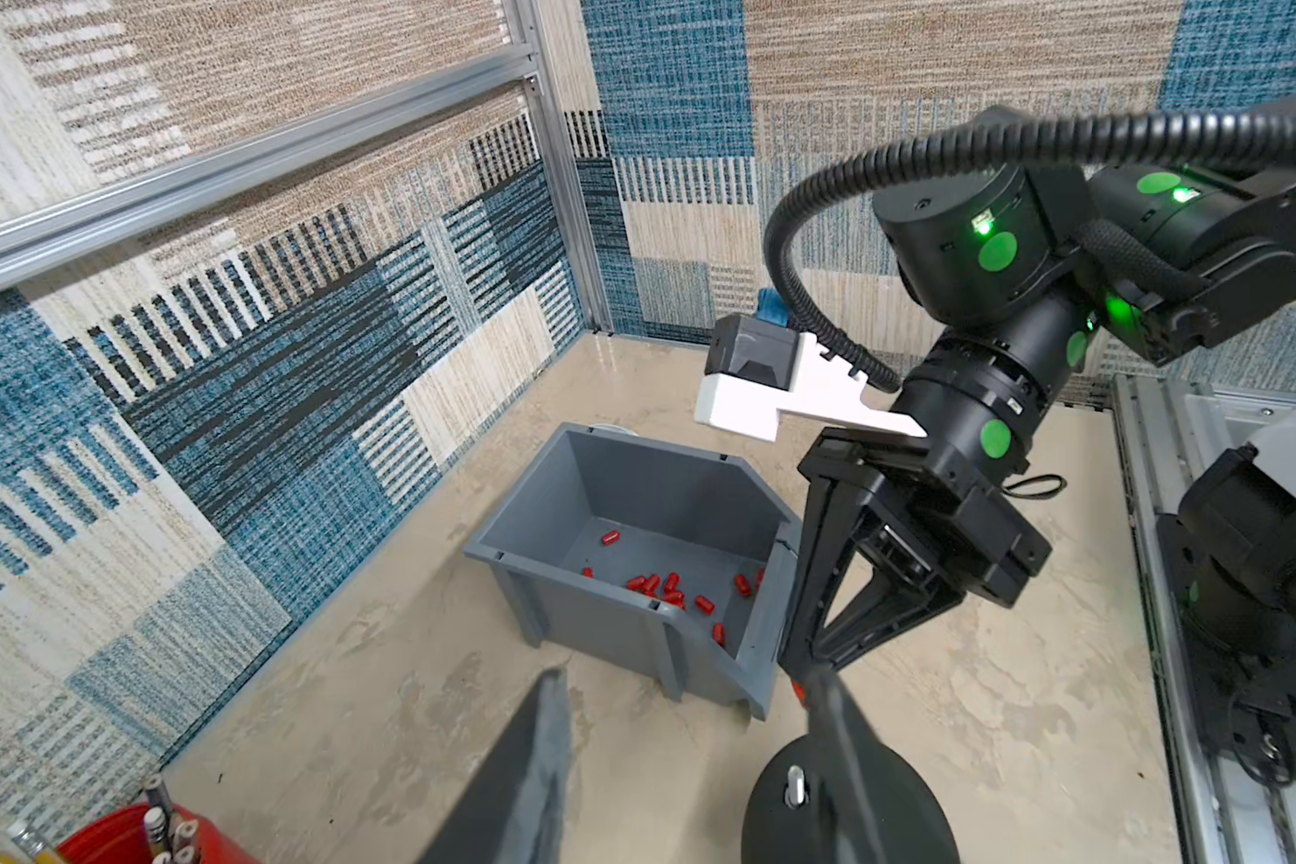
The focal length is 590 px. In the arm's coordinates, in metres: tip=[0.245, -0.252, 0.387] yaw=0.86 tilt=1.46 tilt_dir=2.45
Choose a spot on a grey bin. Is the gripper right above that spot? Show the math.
Grey bin: pixel (580, 622)
Going straight down, the gripper lands: below the picture
Offset right in the picture ≈ -0.145 m
Offset up in the picture ≈ 0.237 m
Picture right, in the arm's axes = (cos(yaw), sin(yaw)) = (cos(0.86), sin(0.86)) = (0.652, 0.758)
Picture up, in the arm's axes = (-sin(yaw), cos(yaw)) = (-0.758, 0.652)
Move = offset right * picture right + offset up * picture up = -0.145 * (0.652, 0.758) + 0.237 * (-0.758, 0.652) = (-0.274, 0.045) m
Target = tip + move = (0.245, -0.252) + (-0.274, 0.045) = (-0.029, -0.207) m
Distance to move = sqrt((-0.274)^2 + 0.045^2) = 0.278 m
Lined up (within 0.02 m)? 0.278 >= 0.02, so no
